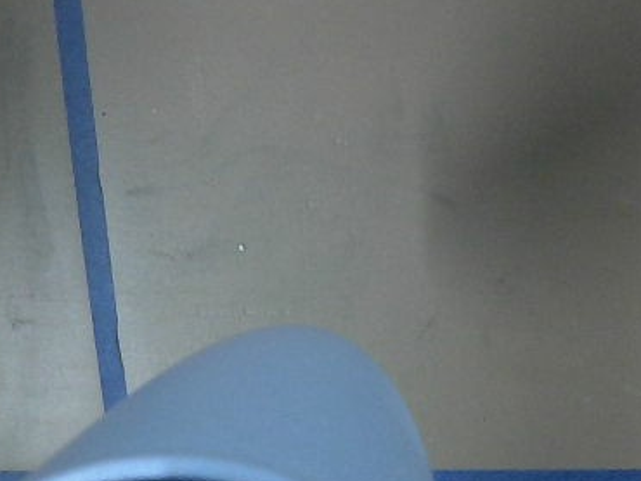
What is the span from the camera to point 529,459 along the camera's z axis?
0.31 m

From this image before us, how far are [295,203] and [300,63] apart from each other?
5.0cm

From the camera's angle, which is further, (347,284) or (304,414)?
(347,284)

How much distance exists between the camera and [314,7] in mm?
278

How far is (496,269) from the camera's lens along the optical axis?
11.52 inches

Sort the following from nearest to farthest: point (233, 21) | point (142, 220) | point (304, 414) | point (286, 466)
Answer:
point (286, 466) → point (304, 414) → point (233, 21) → point (142, 220)

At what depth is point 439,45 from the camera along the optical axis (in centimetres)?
27.6

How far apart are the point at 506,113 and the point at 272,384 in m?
0.16

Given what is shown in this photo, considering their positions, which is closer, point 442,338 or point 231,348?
point 231,348

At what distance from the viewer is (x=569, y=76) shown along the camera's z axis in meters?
0.27

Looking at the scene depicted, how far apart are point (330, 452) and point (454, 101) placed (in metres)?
0.17

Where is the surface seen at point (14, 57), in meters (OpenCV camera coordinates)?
(-0.108, -0.065, 0.295)

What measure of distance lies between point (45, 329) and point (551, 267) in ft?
0.64

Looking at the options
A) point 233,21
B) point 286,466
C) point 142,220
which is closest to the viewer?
point 286,466

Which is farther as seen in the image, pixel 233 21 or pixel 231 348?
pixel 233 21

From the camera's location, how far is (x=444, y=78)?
0.915ft

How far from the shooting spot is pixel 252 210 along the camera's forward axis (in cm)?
29.8

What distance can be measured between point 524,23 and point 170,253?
152mm

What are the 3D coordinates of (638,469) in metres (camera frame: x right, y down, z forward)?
(0.124, 0.090, 0.305)

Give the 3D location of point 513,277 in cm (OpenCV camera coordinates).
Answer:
(7.1, 1.4, 29.3)

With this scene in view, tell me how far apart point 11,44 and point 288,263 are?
0.12 meters

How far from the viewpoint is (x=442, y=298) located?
298mm

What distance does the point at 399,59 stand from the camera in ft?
0.92
